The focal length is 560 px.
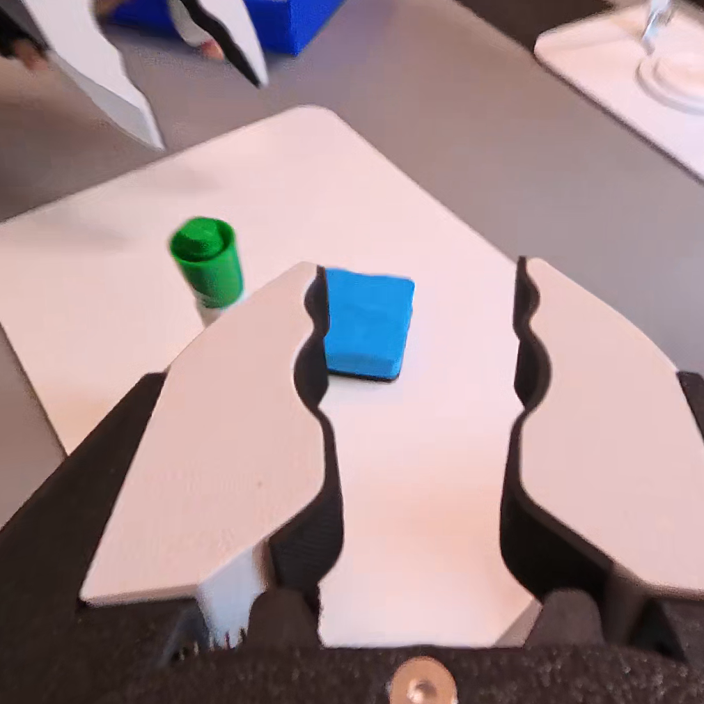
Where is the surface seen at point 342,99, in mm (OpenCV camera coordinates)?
(-5, -185, 399)

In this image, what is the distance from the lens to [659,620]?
5.9cm

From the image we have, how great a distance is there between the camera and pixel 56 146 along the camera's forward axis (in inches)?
14.83

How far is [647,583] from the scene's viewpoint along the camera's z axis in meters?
0.061

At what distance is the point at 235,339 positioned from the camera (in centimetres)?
10.4

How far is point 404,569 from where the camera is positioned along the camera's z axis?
22.5cm

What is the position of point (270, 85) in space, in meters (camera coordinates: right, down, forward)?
(-0.058, -0.199, 0.410)

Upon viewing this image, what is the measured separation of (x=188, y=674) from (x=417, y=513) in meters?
0.188

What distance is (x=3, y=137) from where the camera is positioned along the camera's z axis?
0.382 m

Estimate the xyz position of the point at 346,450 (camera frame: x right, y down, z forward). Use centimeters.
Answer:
(0.0, 4.2, 25.2)

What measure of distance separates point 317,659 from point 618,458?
4.6 cm

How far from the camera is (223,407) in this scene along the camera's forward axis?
0.090 m

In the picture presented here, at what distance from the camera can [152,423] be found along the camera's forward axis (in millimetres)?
89

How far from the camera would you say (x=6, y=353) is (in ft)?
0.955
